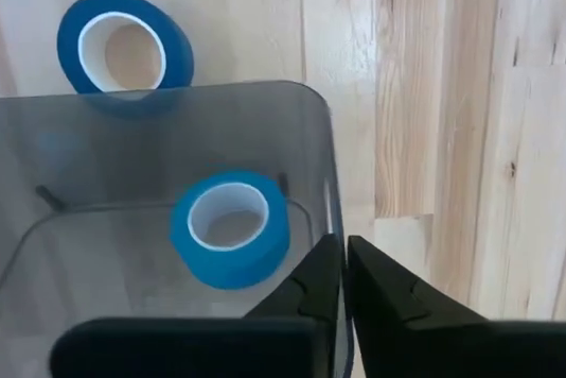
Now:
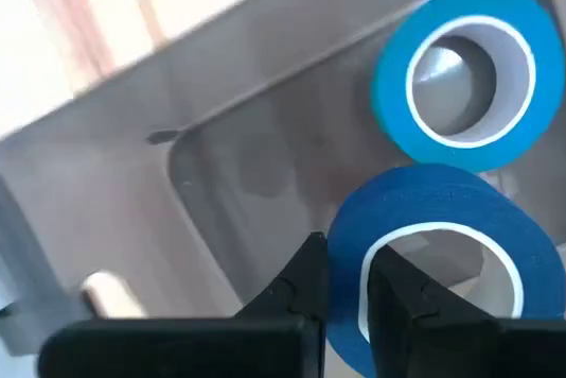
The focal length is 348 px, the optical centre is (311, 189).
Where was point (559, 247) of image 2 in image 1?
hidden
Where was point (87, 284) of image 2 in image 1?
out of view
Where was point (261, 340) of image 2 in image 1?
on the gripper
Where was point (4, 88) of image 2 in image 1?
out of view
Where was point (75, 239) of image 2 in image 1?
out of view
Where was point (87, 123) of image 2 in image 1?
out of view
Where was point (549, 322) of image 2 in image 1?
on the gripper
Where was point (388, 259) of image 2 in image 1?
on the gripper
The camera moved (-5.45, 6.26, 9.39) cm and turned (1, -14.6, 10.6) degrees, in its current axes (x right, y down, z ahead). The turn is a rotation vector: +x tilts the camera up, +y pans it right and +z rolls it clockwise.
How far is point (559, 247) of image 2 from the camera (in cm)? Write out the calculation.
Match in image 1: hidden, so can't triangulate
Depth by eye ≈ 15.9 cm
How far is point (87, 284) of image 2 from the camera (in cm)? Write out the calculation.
Match in image 1: out of view, so can't triangulate
Depth by eye ≈ 18.7 cm
